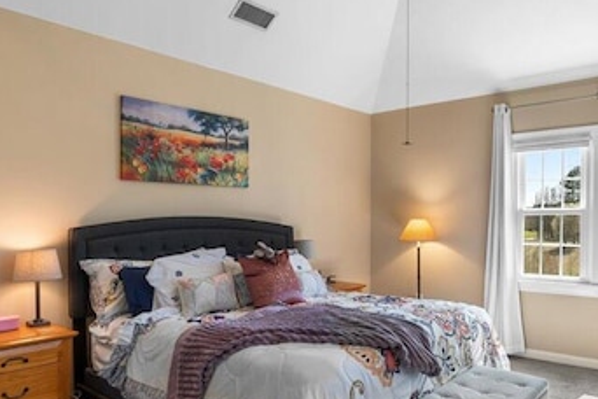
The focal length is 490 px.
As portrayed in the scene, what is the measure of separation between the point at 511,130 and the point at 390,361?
345cm

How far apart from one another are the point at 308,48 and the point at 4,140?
8.93 ft

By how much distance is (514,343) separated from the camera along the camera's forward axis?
4.82 meters

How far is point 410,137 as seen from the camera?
5755mm

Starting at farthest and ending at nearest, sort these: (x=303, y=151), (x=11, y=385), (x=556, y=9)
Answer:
(x=303, y=151)
(x=556, y=9)
(x=11, y=385)

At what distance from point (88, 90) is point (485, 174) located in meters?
3.81

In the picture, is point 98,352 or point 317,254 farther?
point 317,254

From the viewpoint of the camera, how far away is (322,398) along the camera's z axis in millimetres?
2028

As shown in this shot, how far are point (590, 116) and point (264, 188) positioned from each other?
10.3 feet

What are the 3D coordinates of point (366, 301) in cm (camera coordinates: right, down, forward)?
(50, 75, 354)

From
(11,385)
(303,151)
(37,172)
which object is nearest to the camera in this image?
(11,385)

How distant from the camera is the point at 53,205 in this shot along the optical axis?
3.46 meters

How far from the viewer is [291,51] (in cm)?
471

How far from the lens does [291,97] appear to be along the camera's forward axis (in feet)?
16.8

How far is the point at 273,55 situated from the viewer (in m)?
4.63

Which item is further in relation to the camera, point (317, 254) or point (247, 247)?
point (317, 254)

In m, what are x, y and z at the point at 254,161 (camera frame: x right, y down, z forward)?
(-0.41, -0.36, 4.77)

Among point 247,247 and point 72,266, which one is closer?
point 72,266

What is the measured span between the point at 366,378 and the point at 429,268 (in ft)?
11.7

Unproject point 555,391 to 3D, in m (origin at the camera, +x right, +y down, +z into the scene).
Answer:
(2.09, 1.56, 3.88)

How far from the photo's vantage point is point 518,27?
14.4 ft

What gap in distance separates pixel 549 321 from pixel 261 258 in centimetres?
304

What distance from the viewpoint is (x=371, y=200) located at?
613 cm
